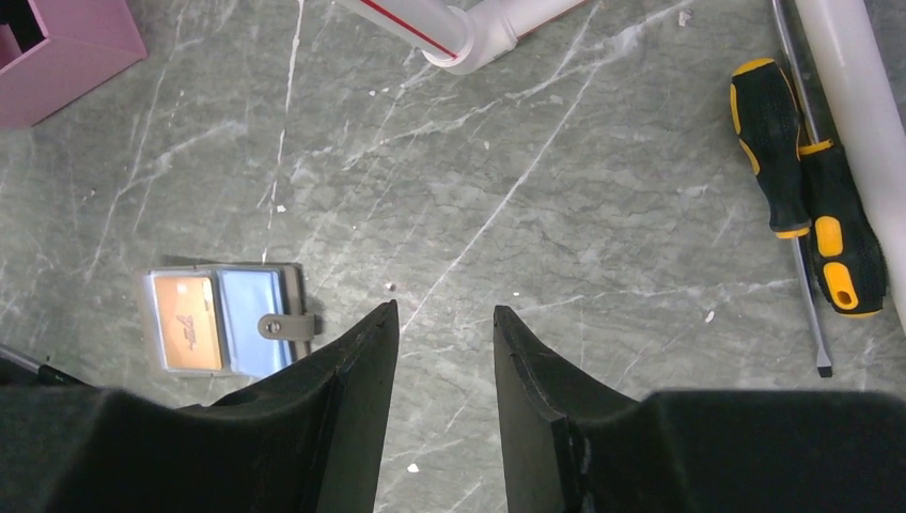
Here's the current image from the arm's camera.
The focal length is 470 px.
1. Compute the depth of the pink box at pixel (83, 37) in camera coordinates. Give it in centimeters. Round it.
33 cm.
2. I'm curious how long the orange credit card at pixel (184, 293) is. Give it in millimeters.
About 87 mm, I think.
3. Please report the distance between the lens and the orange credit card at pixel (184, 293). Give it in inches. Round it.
Estimated at 16 in.
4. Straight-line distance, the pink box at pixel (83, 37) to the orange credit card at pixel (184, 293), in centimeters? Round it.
21 cm or so.
